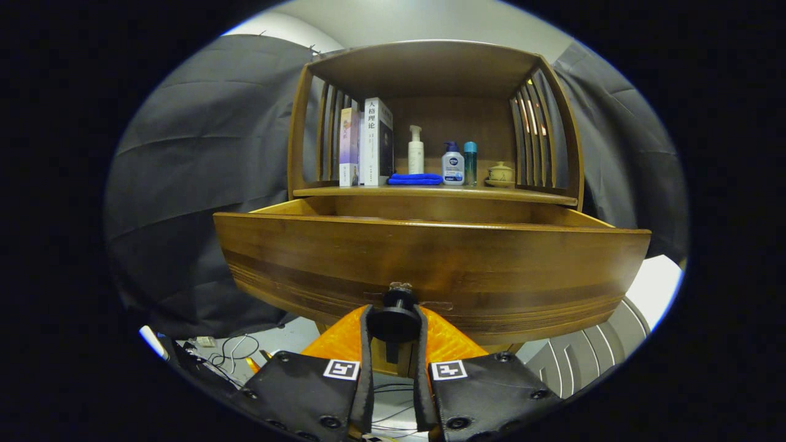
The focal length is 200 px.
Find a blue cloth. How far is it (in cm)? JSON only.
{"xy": [419, 178], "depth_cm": 49.0}
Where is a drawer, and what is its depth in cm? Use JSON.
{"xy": [519, 267], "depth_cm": 14.6}
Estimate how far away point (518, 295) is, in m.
0.153
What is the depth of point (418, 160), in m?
0.526
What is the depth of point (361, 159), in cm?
48.9
